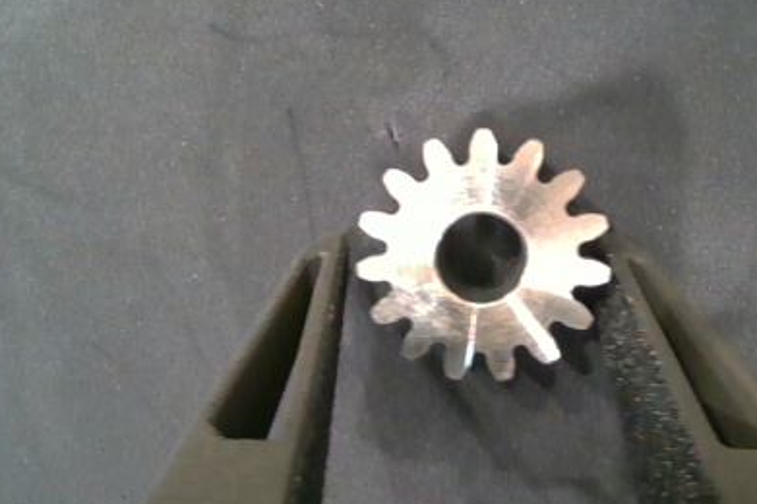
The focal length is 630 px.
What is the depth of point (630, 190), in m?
0.12
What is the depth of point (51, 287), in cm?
14.0
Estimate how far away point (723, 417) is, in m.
0.09
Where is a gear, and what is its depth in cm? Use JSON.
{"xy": [481, 264], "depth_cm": 12.2}
